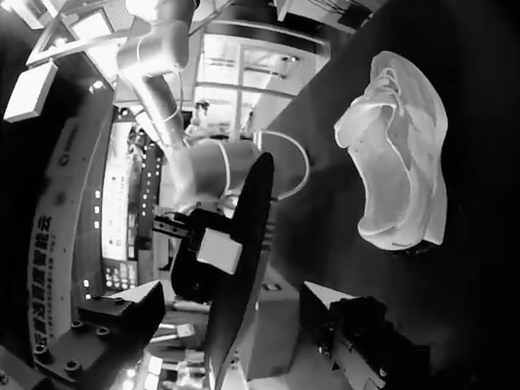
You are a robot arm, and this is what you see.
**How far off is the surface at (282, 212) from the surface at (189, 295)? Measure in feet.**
2.0

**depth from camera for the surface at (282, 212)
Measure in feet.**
2.6

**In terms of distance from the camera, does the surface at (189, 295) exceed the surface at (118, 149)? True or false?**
false

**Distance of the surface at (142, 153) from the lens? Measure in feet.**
19.5

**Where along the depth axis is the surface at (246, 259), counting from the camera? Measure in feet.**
0.4

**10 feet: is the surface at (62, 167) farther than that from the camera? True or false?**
true

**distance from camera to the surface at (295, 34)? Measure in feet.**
5.4

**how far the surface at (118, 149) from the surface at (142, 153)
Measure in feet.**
2.7

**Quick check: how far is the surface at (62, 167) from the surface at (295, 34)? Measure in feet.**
19.4

